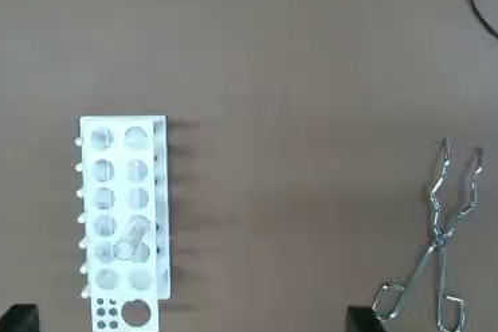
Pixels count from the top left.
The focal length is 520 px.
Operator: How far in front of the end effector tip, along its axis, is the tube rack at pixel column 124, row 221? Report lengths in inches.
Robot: The tube rack at pixel column 124, row 221 is 14.3 inches ahead.
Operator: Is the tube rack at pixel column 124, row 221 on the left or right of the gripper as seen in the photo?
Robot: Left, no doubt.
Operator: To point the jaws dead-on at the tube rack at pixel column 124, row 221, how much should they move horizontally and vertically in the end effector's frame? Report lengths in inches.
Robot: The gripper should go 3.9 inches left and 2.9 inches down.
